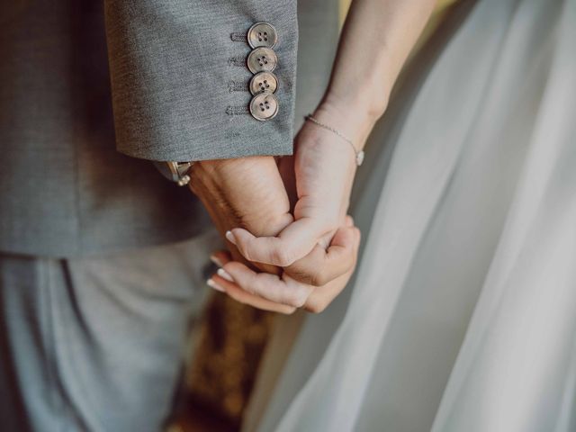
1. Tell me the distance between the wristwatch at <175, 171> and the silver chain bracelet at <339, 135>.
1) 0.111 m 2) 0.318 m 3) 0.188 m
1)
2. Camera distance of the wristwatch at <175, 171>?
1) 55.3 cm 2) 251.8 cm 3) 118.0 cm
1)
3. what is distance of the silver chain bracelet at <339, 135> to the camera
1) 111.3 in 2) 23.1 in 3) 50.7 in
2)
